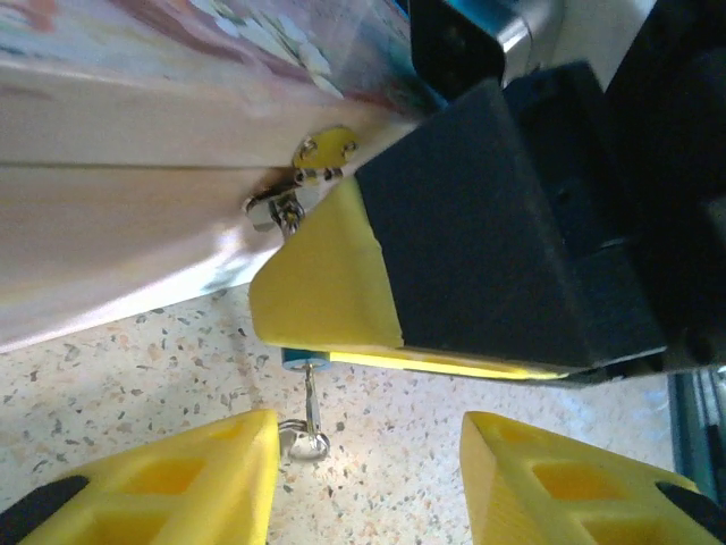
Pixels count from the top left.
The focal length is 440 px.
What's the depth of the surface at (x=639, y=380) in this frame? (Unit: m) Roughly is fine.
0.39 metres
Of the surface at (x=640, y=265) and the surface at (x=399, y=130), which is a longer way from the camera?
The surface at (x=399, y=130)
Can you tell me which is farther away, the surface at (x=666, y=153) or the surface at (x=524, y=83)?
The surface at (x=524, y=83)
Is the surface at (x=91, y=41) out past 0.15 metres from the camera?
No
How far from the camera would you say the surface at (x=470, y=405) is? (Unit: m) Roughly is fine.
0.21 metres
